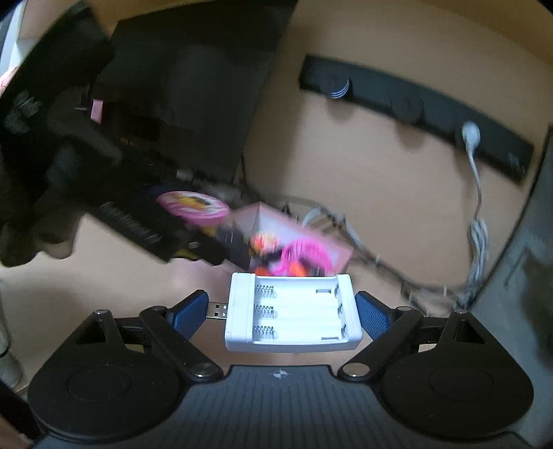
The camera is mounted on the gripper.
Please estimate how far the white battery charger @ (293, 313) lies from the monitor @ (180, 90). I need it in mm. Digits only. 546
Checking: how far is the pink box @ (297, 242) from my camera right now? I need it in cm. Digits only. 44.1
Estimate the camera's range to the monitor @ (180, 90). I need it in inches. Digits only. 18.7
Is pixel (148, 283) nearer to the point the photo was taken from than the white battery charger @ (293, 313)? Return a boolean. false
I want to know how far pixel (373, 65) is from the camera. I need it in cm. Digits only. 40.1
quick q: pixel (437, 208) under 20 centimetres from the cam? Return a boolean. false
